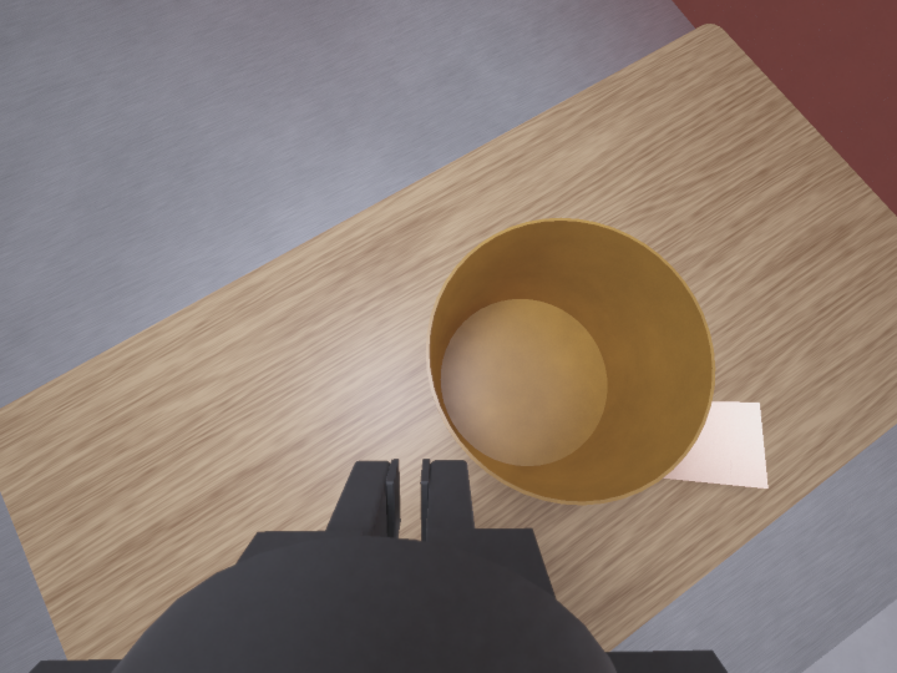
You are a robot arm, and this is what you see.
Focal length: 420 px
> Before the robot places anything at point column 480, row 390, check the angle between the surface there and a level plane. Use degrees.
0 deg
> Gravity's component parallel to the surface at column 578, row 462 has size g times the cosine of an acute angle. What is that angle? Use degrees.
5 deg
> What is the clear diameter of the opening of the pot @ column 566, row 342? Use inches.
5 in
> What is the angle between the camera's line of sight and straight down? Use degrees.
13 deg
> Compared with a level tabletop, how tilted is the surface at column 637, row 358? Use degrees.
86 deg
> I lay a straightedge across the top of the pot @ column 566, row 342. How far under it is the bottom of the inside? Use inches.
4 in
